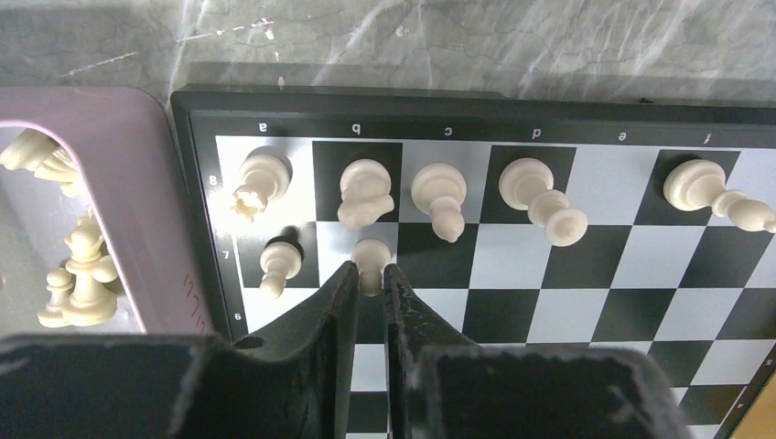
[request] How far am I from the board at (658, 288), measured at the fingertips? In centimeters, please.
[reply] About 13.0 cm.
